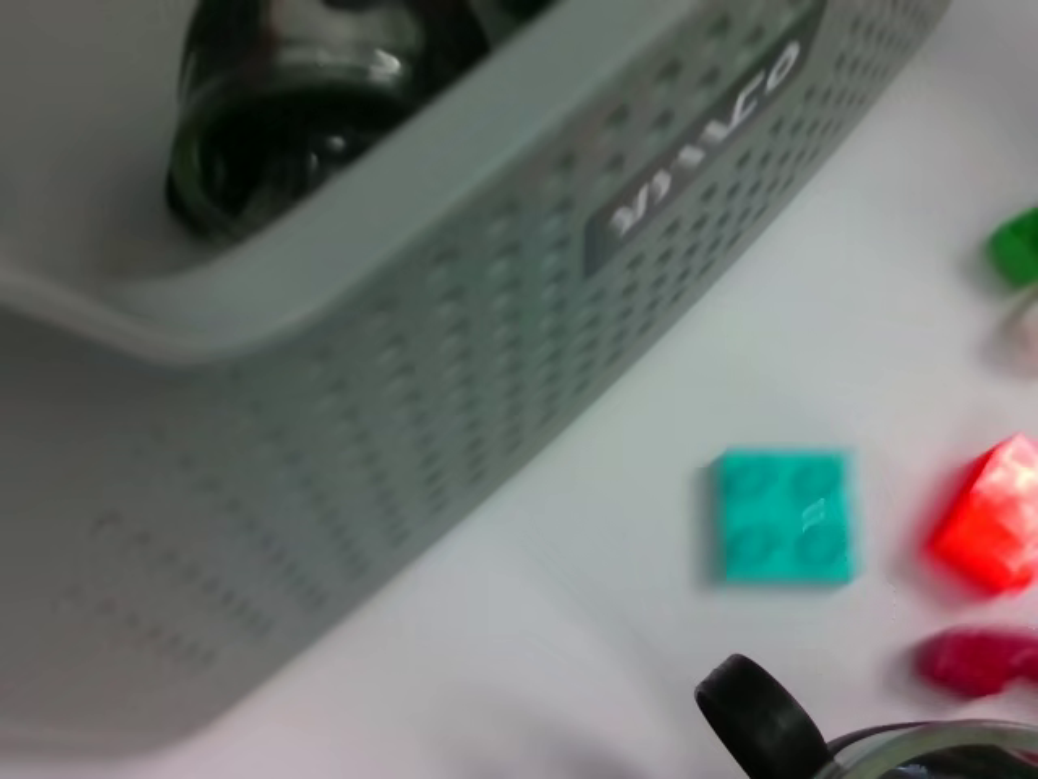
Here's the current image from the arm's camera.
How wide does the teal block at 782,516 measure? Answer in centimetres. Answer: 3.5 centimetres
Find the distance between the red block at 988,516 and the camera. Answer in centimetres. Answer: 24.1 centimetres
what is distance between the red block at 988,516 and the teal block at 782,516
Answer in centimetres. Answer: 4.9 centimetres
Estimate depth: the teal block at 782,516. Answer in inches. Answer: 9.6 inches
